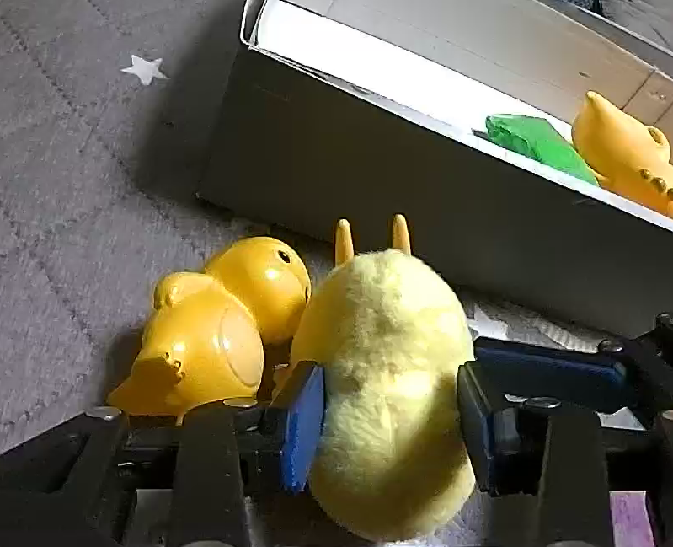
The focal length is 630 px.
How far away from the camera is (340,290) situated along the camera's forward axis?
0.486 feet

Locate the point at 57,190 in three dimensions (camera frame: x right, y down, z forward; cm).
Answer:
(-10.3, -2.9, 21.4)

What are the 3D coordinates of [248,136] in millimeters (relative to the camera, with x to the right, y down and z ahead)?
(-30, -46, 206)

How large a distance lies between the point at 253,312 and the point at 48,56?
174 millimetres

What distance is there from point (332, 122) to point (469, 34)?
20.2cm

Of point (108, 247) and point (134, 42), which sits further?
point (134, 42)

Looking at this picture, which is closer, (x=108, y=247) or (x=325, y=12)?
(x=108, y=247)

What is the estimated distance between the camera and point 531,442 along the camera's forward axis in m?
0.104

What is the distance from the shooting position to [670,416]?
0.304ft

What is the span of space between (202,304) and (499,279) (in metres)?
0.132

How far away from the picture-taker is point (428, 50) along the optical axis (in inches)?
14.39

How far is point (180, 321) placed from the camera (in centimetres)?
15.6

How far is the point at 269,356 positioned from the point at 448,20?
25.5cm

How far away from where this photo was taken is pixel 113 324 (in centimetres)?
19.0

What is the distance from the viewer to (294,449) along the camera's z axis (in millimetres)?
107

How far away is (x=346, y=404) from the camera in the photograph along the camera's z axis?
0.135 metres

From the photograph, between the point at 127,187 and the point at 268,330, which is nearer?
the point at 268,330

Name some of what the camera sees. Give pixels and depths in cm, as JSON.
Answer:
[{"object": "orange-yellow plastic duck", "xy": [219, 325], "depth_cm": 16.0}, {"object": "orange-yellow toy", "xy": [636, 157], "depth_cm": 31.5}, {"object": "white box", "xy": [556, 216], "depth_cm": 21.7}, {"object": "pale yellow plush chick", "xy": [387, 376], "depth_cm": 13.5}]
